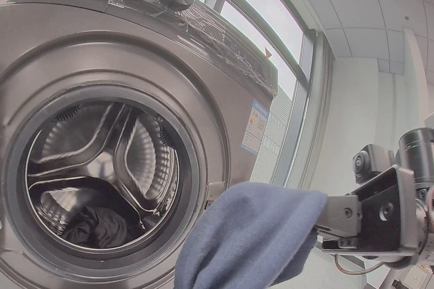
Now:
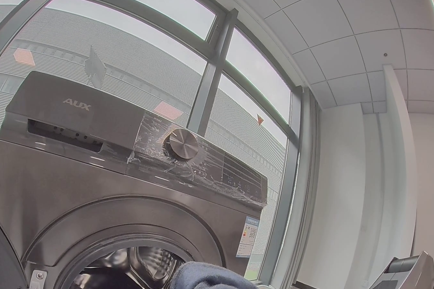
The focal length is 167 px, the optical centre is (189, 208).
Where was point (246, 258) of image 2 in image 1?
[253, 154]
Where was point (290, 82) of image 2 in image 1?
[303, 23]
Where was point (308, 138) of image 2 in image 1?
[319, 82]
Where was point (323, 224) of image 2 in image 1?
[327, 174]
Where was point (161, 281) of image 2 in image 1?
[155, 200]
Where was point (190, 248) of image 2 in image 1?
[184, 116]
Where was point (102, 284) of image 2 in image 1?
[86, 203]
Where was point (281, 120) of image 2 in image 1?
[291, 59]
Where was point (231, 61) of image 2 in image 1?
out of view
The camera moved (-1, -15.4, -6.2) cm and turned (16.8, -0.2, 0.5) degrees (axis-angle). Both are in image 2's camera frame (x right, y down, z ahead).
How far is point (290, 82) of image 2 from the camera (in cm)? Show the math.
In image 1: (303, 23)
Lens distortion: too large to triangulate
Depth ≈ 185.9 cm
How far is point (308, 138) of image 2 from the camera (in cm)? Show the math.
In image 1: (319, 82)
Lens distortion: too large to triangulate
Depth ≈ 184.7 cm
